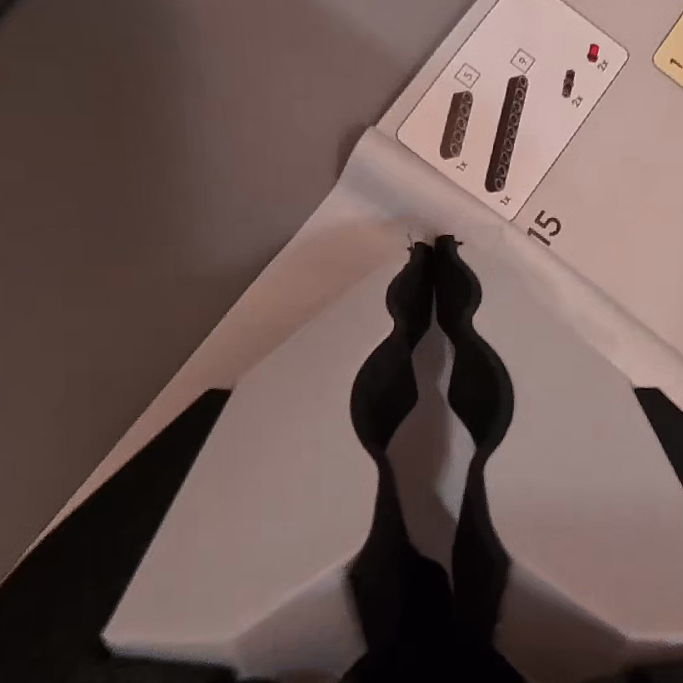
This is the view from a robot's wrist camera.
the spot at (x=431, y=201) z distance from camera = 6 inches
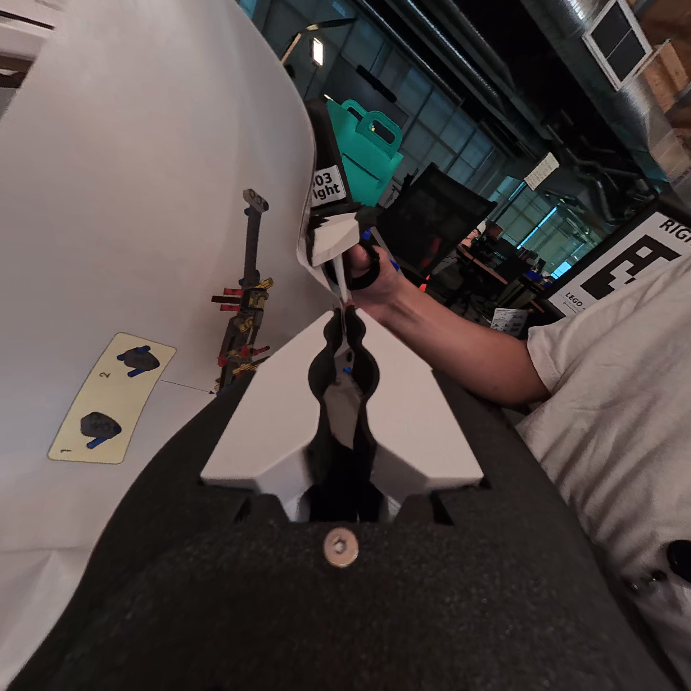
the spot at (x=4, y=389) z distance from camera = 6 inches
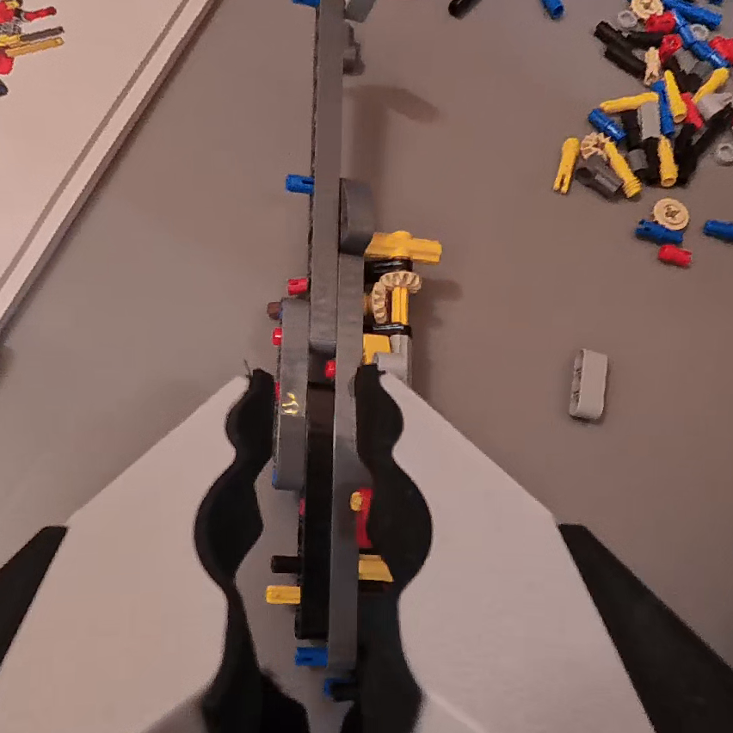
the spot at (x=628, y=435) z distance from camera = 9 inches
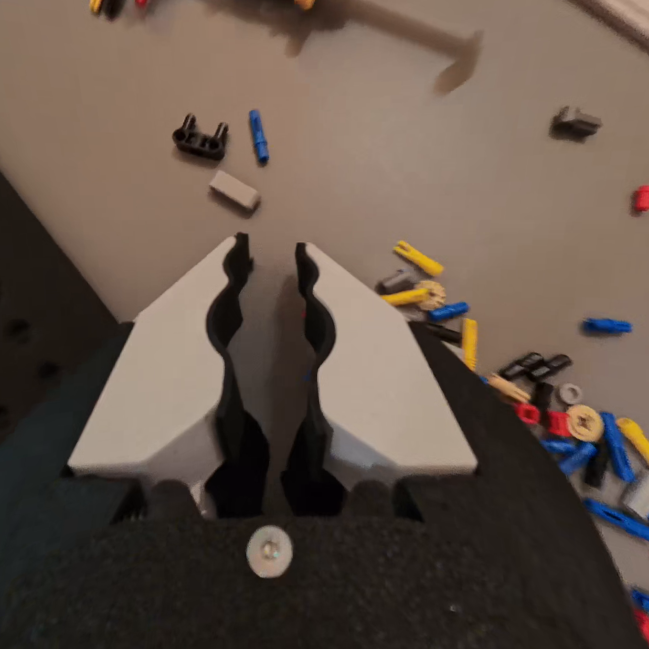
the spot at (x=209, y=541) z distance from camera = 2 inches
